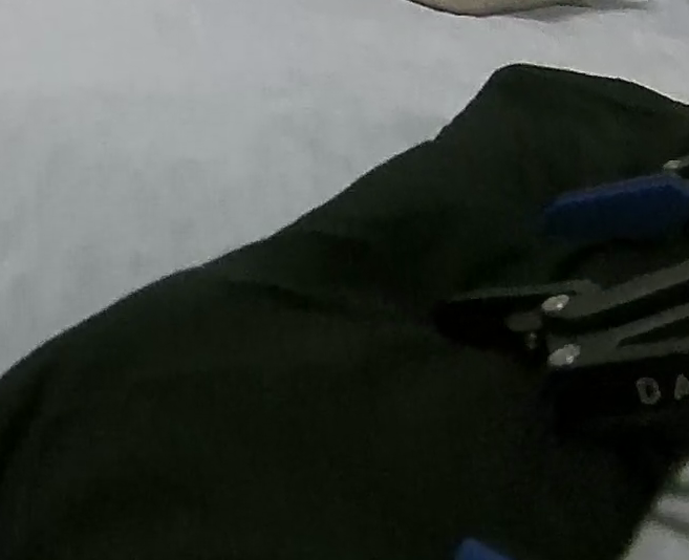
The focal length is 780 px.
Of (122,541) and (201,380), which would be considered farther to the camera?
(201,380)

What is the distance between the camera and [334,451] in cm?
16.4

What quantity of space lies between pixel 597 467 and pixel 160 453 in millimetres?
100

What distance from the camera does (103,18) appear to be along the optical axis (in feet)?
1.599

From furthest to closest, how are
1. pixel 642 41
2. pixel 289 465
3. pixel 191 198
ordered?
pixel 642 41 > pixel 191 198 > pixel 289 465

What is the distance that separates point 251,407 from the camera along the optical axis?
17.0 centimetres

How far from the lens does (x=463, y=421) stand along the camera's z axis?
0.178m

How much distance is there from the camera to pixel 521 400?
0.607 ft

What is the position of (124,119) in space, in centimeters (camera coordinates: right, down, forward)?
(-9.7, -7.4, 33.7)

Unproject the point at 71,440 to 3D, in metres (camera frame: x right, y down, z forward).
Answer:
(-0.057, 0.034, 0.156)

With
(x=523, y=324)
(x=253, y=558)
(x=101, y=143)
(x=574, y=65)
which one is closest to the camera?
(x=253, y=558)

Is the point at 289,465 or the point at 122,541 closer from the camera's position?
the point at 122,541

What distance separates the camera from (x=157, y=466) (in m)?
0.153

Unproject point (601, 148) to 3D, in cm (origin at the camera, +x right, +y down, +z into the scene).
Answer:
(10.1, -5.2, 29.2)

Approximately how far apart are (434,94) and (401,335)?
0.222 m

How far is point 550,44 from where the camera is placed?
50.6 centimetres

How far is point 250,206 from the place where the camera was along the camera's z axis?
0.908 feet

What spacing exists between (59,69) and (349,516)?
1.089 ft

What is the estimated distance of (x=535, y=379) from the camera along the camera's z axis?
19.2 cm

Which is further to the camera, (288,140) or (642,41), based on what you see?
(642,41)

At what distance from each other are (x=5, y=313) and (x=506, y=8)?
48.9cm

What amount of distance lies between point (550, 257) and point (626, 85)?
117mm

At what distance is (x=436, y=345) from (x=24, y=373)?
10.2 cm
